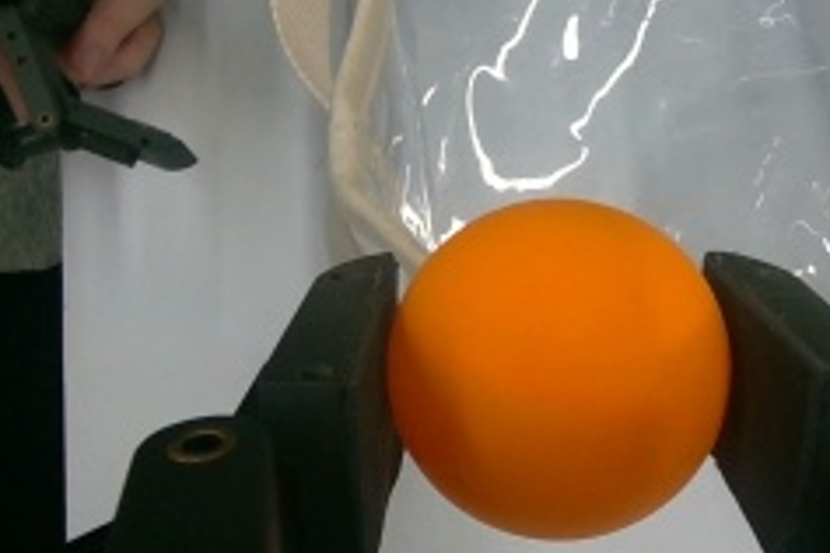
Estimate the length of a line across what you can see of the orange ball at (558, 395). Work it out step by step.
Real span ≈ 4.4 cm
Edge pixels: (558, 201), (558, 537)
Span in the image = 537 - 201 = 336 px
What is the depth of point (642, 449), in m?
0.09
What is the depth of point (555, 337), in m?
0.09
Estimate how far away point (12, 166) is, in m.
0.28
